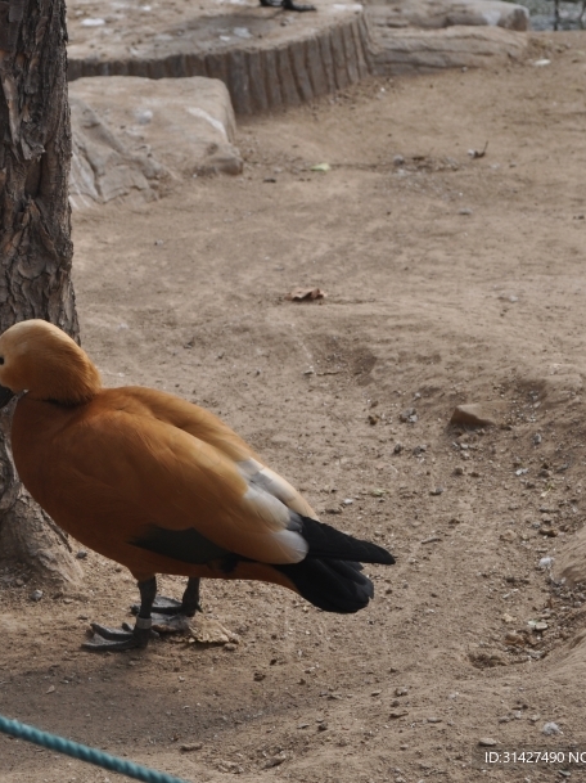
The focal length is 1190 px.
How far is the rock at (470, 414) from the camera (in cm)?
470.7
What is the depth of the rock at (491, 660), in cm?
336.9
